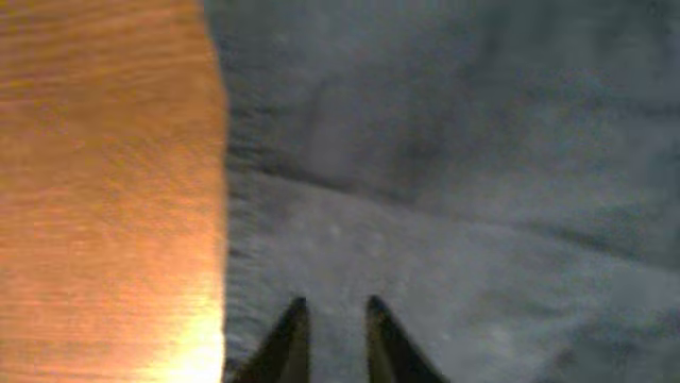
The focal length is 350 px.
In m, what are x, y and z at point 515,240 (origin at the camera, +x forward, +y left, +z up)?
(0.136, -0.069, -0.019)

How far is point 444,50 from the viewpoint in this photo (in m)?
0.127

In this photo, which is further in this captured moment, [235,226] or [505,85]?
[235,226]

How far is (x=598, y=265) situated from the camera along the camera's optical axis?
0.435ft

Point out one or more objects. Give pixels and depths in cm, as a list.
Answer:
- shorts [447,213]: 13.9 cm

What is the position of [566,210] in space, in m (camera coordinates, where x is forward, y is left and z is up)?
(0.131, -0.086, -0.007)

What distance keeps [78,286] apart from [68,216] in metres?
0.039

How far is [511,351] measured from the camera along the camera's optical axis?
146mm

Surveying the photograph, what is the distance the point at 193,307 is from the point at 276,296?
0.045 meters

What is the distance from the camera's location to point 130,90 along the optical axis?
153 mm

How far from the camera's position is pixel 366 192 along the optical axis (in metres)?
0.144

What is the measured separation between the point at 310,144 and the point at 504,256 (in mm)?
91

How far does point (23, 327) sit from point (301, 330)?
21.6 cm

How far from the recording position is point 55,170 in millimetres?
170

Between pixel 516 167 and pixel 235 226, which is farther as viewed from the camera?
pixel 235 226

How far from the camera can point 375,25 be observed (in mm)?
130

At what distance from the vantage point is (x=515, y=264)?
13.8 cm

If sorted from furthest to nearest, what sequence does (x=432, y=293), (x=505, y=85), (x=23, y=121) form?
(x=23, y=121) > (x=432, y=293) > (x=505, y=85)
